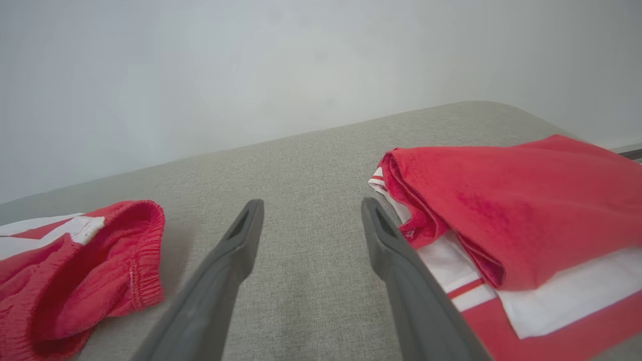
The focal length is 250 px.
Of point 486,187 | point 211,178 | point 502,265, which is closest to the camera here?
point 502,265

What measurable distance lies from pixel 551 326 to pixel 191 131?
59.6cm

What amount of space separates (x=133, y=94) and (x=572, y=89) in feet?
3.087

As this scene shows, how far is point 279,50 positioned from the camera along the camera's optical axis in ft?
1.506

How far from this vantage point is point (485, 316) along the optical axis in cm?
12.2

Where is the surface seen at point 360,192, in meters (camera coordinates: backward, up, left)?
(-0.227, -0.013, -0.037)

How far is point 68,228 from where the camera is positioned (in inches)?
6.74

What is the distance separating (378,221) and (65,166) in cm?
76.4

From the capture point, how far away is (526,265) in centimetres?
12.7

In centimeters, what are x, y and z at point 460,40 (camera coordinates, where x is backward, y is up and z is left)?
(-46.6, 26.7, -27.2)

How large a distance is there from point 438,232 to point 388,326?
6.1cm

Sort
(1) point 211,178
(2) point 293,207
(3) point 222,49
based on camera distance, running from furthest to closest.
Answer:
(3) point 222,49, (1) point 211,178, (2) point 293,207

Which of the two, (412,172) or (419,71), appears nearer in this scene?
(412,172)

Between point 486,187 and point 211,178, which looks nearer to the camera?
point 486,187

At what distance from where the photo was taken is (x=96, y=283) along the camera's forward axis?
0.504ft

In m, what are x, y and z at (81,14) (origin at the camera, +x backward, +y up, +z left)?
(-0.398, 0.284, 0.412)

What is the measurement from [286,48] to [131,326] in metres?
0.458

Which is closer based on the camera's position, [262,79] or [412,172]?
[412,172]

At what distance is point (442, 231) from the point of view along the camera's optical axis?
14.8 centimetres

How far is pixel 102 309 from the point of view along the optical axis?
0.149m

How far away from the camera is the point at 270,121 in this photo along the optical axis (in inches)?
20.94

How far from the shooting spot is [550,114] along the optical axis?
1.829 ft

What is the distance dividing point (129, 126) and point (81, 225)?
1.430 ft
